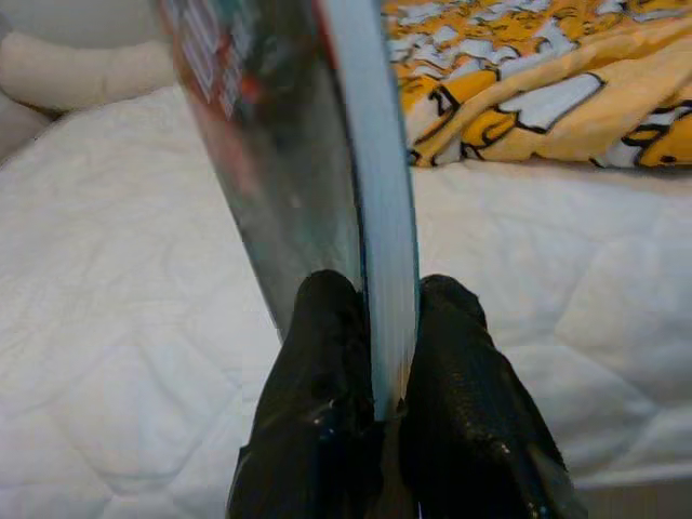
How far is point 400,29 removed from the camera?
961mm

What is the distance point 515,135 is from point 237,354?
31.5 cm

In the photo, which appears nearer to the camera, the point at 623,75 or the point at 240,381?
the point at 240,381

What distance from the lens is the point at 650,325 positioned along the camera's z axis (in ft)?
0.995

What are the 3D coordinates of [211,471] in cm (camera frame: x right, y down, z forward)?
(-9.3, 15.2, 30.9)

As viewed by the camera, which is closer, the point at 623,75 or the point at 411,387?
the point at 411,387

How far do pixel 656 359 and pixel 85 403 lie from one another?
0.422 meters

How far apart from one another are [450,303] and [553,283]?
0.941 feet

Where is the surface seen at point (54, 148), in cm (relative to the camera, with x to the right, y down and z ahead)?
(-61.2, -22.9, 92.9)

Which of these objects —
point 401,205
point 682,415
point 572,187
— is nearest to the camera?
point 401,205

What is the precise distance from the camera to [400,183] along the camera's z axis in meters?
0.065

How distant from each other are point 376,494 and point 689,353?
13.06 inches

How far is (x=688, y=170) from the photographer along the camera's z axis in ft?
1.161

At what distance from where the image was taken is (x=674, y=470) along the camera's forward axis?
0.317m

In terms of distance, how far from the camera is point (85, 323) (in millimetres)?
410

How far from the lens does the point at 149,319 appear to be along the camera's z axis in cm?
39.4

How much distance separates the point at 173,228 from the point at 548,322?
40.9 centimetres

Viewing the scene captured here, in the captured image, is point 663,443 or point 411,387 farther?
point 663,443

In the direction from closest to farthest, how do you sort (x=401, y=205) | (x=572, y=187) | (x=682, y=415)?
1. (x=401, y=205)
2. (x=682, y=415)
3. (x=572, y=187)

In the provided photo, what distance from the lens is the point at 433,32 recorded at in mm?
864

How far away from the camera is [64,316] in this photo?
426 mm

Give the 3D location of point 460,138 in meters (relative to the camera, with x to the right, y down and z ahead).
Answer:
(0.118, -0.119, 0.446)

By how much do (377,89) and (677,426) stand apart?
0.368m
